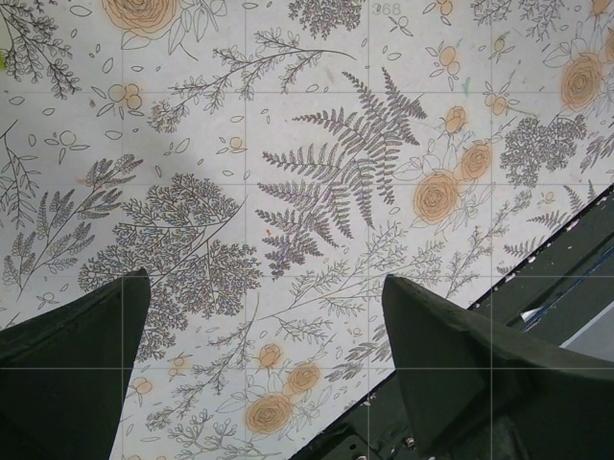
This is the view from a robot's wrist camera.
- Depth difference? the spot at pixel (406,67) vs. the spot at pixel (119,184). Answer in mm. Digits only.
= 46
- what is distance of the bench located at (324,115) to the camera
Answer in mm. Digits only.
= 268
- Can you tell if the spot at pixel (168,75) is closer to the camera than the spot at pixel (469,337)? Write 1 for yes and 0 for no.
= 0
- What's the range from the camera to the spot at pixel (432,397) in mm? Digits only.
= 107
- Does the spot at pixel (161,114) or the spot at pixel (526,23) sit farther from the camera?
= spot at pixel (526,23)
